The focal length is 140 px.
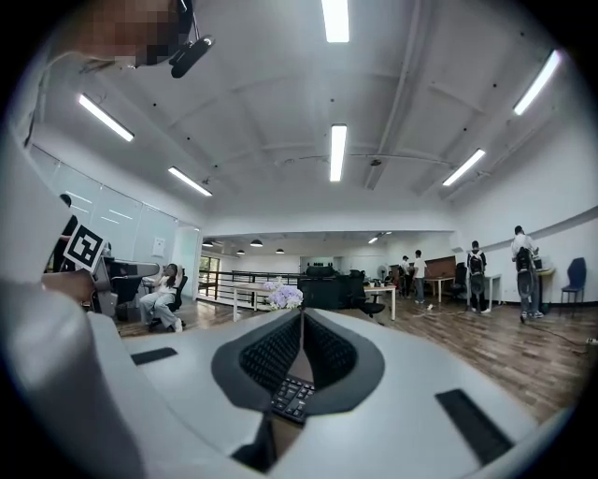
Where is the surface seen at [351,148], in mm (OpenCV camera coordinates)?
(988, -1810, 2444)

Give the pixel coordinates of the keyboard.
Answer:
[291,398]

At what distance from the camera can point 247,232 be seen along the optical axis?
3.65 metres

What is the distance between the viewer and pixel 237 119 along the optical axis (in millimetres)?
1913

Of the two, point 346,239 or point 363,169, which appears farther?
point 346,239

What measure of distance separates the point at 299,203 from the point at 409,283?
4489 millimetres

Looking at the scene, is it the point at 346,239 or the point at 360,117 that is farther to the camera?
the point at 346,239

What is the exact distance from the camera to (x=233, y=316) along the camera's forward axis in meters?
2.58

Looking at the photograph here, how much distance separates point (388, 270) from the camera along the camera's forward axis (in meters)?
4.34

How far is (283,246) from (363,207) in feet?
9.43

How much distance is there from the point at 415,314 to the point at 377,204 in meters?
2.77

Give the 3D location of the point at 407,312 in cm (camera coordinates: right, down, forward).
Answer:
(247.3, 173.1, 262.0)

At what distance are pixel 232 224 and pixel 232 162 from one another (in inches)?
67.19

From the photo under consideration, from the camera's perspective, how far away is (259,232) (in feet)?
11.80

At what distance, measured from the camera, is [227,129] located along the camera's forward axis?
6.867 ft

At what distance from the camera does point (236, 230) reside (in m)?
3.72

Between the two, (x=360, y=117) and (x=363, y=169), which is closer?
(x=360, y=117)

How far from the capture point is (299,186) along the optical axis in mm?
3709
